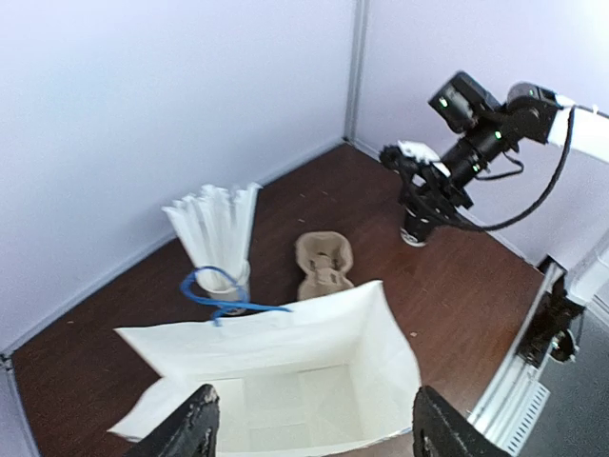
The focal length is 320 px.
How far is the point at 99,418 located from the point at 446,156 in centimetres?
75.0

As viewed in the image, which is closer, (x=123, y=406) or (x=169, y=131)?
(x=123, y=406)

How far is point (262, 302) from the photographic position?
609 millimetres

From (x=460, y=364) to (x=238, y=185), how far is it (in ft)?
2.179

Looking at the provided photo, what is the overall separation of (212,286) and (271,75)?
1.598 ft

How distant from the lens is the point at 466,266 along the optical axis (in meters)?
0.674

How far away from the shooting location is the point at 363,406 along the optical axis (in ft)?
1.523

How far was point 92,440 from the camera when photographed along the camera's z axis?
0.401 metres

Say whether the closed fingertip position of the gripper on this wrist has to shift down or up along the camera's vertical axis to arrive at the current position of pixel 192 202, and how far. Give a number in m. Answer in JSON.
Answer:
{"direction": "up", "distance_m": 0.106}

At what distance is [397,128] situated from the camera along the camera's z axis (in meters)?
0.860

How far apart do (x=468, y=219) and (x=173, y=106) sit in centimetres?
76.8

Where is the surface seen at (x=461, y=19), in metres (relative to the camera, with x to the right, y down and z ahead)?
(0.329, -0.481, 0.541)

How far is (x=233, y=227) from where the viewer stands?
485mm

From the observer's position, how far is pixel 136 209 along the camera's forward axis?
0.621 m

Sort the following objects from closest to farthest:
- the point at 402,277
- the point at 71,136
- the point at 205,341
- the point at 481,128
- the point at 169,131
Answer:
the point at 205,341 → the point at 481,128 → the point at 71,136 → the point at 169,131 → the point at 402,277

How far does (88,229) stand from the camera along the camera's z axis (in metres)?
0.552

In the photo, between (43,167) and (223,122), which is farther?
(223,122)

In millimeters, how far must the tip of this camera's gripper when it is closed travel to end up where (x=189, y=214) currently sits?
419

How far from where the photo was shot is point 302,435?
450mm

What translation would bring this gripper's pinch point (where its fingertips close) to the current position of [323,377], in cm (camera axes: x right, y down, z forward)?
(1.7, 18.8, 42.4)

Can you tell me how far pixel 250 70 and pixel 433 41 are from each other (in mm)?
435

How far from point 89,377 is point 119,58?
1.926 ft

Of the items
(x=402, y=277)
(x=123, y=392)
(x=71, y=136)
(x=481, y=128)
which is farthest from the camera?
(x=402, y=277)

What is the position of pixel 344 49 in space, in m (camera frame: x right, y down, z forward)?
(0.088, -0.517, 0.772)

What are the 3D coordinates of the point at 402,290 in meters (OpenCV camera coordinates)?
(0.183, 0.109, 0.632)

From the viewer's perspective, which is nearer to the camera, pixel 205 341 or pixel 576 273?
pixel 205 341

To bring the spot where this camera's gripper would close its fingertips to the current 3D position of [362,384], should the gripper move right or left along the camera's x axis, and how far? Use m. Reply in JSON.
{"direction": "right", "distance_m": 0.077}
